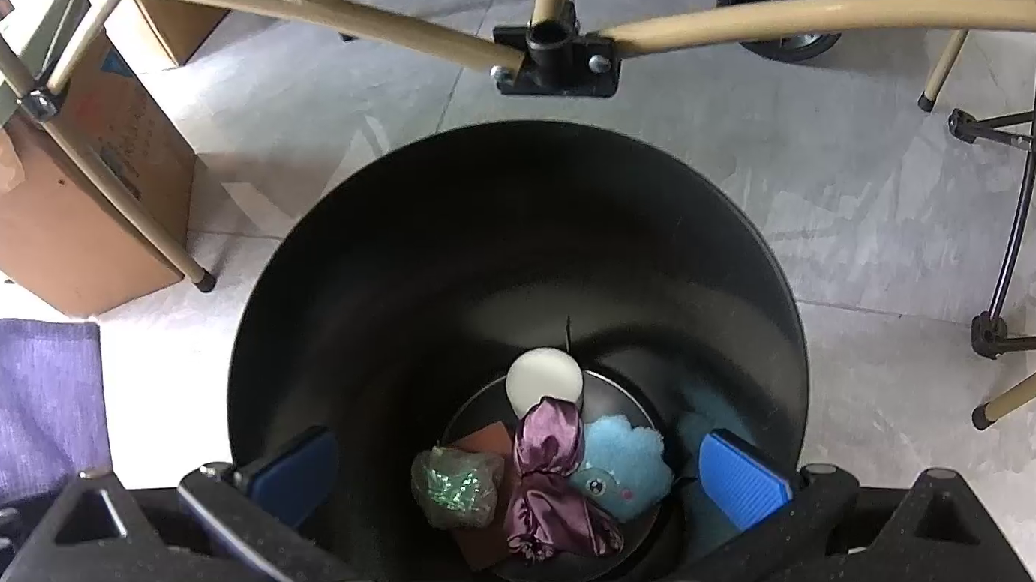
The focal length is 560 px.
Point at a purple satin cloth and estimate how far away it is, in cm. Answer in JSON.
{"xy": [554, 481], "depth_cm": 36.7}
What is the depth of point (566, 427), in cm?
37.7
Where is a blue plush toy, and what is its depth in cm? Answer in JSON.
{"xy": [621, 466], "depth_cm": 39.9}
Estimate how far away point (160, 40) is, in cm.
72.7
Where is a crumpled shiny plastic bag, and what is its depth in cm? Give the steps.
Pixel: (457, 487)
Edge pixels: (411, 483), (499, 496)
Apparent size = sqrt((499 - 411)**2 + (496 - 483)**2) = 89 px
Actual size ~ 6.0 cm
Depth = focal length * actual size / apparent size = 560 * 6.0 / 89 = 37.8 cm
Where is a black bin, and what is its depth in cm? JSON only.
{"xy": [445, 241], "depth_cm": 29.3}
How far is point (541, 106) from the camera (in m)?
0.620
